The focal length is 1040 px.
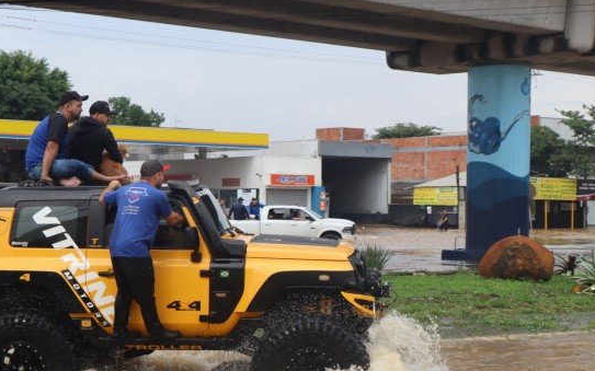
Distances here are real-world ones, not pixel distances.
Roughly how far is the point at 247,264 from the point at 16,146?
136 feet

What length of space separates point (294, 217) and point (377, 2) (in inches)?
601

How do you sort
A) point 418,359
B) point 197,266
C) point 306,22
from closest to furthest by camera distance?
point 197,266, point 418,359, point 306,22

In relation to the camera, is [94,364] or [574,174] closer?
[94,364]

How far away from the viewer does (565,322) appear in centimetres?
1448

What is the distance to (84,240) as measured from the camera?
8655 mm

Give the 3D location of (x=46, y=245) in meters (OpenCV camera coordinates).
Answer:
(-2.07, 0.50, 8.63)

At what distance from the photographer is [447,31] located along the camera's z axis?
79.3 feet

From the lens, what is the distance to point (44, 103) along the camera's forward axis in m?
61.1

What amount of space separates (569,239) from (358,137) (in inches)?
1334

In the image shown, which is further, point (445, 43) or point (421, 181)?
point (421, 181)

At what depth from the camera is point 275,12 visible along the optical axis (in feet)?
69.7

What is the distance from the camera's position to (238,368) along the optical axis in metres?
9.67

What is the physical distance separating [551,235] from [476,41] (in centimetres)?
2539

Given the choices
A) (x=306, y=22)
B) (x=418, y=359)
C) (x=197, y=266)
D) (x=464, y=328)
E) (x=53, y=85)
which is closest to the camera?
(x=197, y=266)

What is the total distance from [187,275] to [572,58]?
1808cm

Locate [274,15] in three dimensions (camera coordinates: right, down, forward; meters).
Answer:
(-0.48, -3.51, 21.48)

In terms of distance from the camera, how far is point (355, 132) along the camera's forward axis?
7710 cm

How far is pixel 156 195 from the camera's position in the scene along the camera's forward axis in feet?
27.3

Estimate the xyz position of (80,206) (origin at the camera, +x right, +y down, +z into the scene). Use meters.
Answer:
(-1.81, 0.17, 8.73)

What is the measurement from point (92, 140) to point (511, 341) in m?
6.04

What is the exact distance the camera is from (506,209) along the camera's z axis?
25.1 m
